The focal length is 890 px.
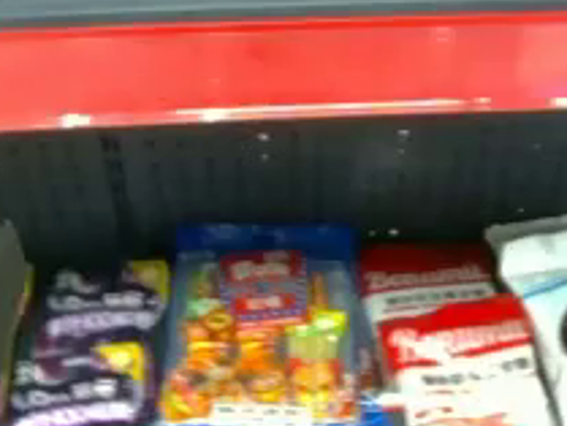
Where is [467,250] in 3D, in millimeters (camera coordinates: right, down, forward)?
(169, 37, 818)

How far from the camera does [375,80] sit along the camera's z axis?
370 mm

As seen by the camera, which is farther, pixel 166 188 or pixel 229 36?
pixel 166 188

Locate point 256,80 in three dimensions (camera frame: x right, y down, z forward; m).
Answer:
(-0.011, -0.053, 0.370)

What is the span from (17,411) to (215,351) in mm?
163

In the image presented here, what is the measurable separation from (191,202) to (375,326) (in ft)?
0.671

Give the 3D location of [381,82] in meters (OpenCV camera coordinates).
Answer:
(0.040, -0.052, 0.370)

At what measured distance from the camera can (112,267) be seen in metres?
0.818

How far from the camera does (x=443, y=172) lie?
80.9 centimetres

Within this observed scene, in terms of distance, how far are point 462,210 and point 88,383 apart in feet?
1.239

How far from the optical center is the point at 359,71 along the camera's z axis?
1.211 feet

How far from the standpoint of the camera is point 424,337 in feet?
2.336

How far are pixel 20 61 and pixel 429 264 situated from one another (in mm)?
518

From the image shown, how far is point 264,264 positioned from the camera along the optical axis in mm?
785

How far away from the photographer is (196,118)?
0.371 meters

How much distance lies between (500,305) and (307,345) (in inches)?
6.47

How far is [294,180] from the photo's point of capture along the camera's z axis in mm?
803

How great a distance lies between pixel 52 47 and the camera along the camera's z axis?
1.201 feet
